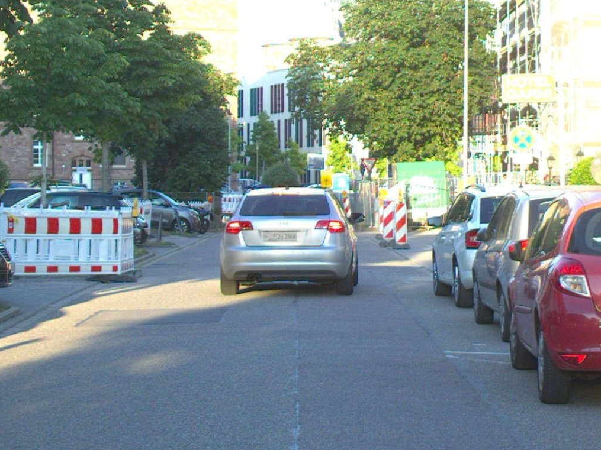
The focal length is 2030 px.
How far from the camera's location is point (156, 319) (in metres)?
22.5

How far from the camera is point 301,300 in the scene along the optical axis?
2558 centimetres

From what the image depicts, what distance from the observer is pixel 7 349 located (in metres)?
19.4

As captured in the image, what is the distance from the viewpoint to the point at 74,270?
103ft

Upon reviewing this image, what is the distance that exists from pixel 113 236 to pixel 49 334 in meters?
10.8

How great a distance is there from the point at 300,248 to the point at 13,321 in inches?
189

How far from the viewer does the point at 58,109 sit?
41075 millimetres

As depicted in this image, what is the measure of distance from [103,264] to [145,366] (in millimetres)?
14783

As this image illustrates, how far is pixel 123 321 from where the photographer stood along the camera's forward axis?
22.6 meters

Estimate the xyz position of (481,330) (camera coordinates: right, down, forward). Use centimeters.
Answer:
(190, 111, 2136)

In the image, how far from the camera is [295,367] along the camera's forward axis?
54.8 ft

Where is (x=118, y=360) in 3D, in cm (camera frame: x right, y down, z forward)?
(-158, 117, 1775)

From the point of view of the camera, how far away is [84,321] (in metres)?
23.0

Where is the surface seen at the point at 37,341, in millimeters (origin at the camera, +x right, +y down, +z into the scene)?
(-2598, 1140, 20094)

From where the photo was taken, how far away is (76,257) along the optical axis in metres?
31.3
